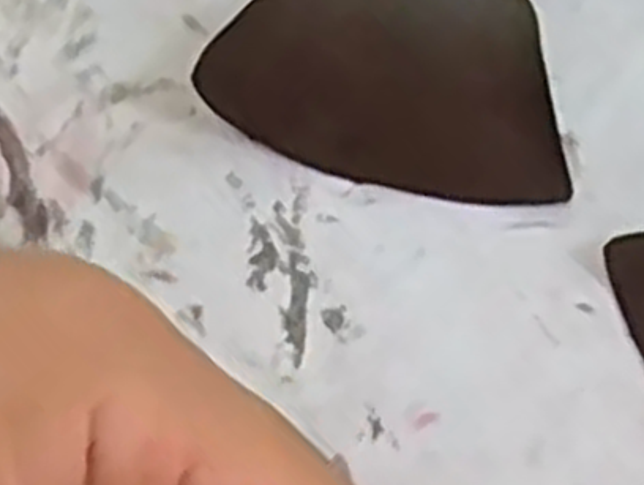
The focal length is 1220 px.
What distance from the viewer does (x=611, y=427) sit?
31.0 cm

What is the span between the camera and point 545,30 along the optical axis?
364 millimetres

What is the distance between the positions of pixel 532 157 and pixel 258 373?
0.101m

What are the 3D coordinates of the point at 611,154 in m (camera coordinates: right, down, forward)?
(0.083, -0.025, 0.346)

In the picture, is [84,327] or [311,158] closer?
[84,327]

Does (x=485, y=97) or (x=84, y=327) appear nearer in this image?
(x=84, y=327)

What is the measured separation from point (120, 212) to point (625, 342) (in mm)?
142

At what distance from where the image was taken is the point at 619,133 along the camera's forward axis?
35.0 cm

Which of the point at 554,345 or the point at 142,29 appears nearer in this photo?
the point at 554,345

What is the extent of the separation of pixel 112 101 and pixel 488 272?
0.393 feet

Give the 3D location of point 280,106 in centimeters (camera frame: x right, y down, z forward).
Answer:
(-1.2, -3.8, 34.3)

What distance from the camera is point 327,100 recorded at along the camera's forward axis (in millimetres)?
346

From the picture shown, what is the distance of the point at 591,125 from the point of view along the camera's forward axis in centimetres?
35.1

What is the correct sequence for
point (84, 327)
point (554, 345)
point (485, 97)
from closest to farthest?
point (84, 327), point (554, 345), point (485, 97)

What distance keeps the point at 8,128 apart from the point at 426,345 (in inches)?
5.35

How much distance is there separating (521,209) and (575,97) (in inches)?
1.60

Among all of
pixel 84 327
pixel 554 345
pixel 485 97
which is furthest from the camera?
pixel 485 97

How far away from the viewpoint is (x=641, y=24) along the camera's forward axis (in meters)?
0.370

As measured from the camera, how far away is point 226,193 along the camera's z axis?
343mm

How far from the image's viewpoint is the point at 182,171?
0.346 meters

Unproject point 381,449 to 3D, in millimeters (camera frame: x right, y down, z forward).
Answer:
(15, 52, 306)

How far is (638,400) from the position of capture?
0.312 metres

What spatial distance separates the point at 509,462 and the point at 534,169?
8.7cm
